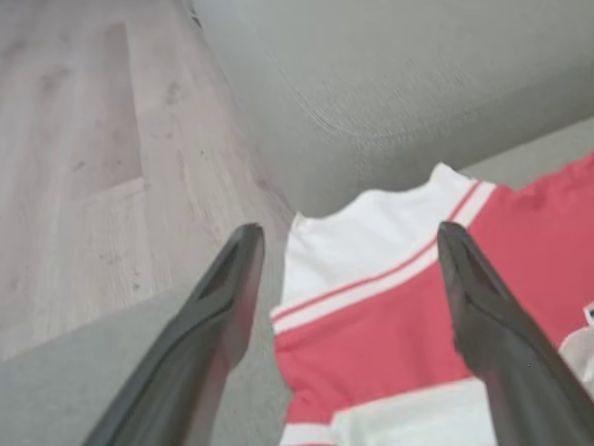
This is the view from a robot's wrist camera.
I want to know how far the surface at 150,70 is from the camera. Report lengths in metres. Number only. 1.478
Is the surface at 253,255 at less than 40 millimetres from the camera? no
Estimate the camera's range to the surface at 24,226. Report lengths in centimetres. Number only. 100.9
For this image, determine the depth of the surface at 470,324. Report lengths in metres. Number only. 0.079
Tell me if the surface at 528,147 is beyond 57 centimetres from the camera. no
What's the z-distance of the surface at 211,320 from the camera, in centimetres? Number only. 8.1
